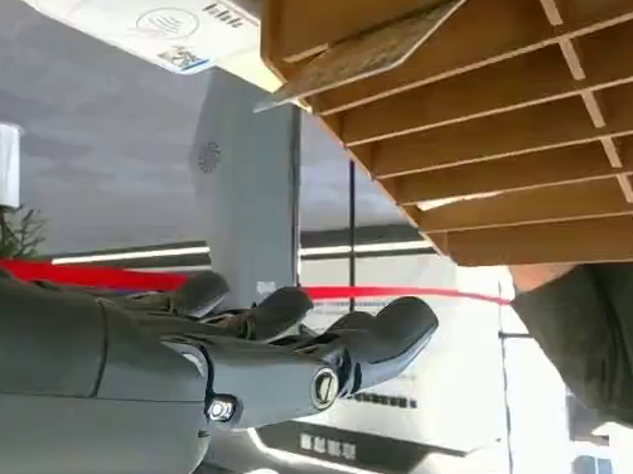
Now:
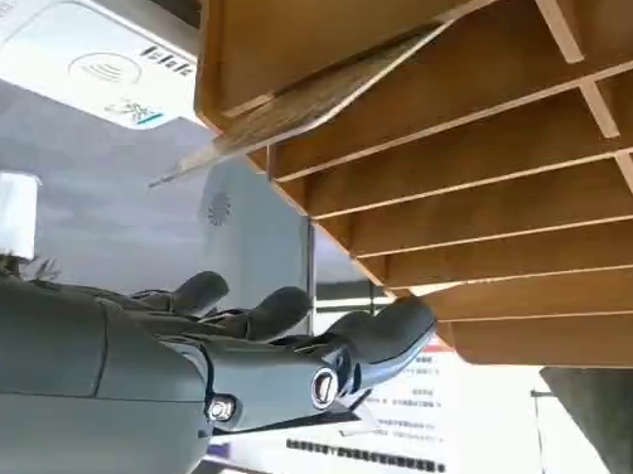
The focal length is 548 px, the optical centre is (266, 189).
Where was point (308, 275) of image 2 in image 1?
[293, 224]
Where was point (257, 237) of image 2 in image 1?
[247, 183]
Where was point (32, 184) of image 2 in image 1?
[14, 133]
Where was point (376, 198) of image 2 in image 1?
[399, 127]
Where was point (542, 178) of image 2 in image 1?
[527, 111]
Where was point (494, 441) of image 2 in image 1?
[463, 378]
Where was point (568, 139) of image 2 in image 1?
[547, 80]
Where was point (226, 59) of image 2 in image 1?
[283, 15]
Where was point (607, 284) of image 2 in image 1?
[572, 196]
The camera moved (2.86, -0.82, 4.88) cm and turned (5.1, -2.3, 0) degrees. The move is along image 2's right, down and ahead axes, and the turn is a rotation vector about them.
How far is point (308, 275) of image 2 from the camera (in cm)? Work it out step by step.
Same point in image 1: (293, 224)
Lens distortion: small
Without the rotation = (293, 224) rotated by (-5.1, 2.3, 0) degrees = (315, 274)
Shift in x = 315 − 308 = 7 px, too small to triangulate
Estimated depth ≈ 157.3 cm
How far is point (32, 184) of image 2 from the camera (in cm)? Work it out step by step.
Same point in image 1: (14, 133)
Lens distortion: small
Without the rotation = (14, 133) rotated by (-5.1, 2.3, 0) degrees = (41, 183)
Shift in x = 41 − 32 = 9 px, too small to triangulate
Estimated depth ≈ 275.4 cm
